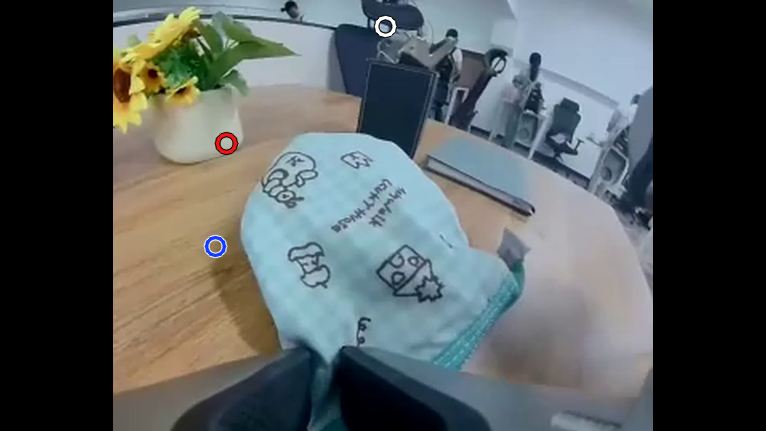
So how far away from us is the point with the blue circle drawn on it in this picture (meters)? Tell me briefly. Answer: About 0.139 m.
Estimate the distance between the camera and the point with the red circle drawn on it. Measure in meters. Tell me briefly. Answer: It's 0.236 m away.
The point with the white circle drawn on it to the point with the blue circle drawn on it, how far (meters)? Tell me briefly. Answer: 1.163 m or so.
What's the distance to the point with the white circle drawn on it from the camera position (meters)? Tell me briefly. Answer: Maybe 0.922 m.
